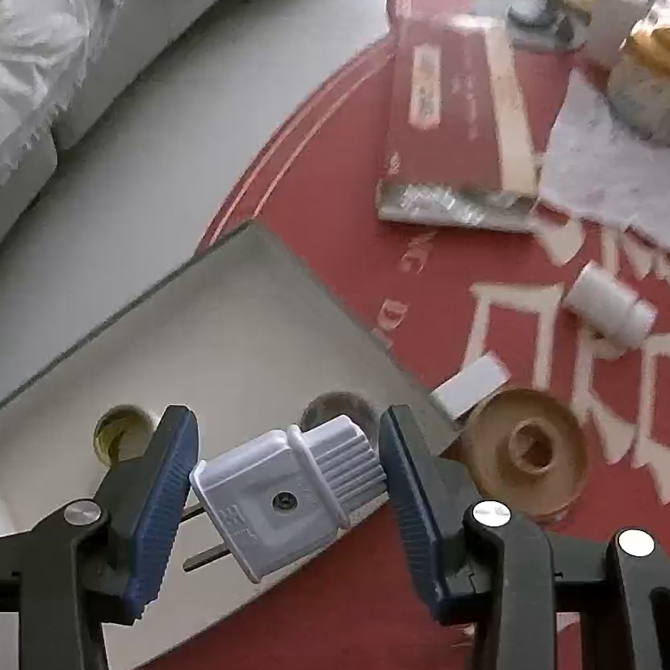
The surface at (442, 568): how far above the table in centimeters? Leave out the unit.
22.5
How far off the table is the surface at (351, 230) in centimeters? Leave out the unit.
0.0
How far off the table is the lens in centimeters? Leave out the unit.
30.8
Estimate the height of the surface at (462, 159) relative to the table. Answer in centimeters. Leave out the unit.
2.2
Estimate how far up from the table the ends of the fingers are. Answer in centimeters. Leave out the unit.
18.0
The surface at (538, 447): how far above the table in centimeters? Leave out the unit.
1.5
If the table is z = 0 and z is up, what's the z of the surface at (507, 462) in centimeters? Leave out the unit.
2.4
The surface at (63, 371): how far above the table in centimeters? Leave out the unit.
1.7
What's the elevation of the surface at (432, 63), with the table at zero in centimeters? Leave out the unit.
2.1
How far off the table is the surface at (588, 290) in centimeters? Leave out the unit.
3.0
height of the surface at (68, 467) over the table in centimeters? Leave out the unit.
0.0
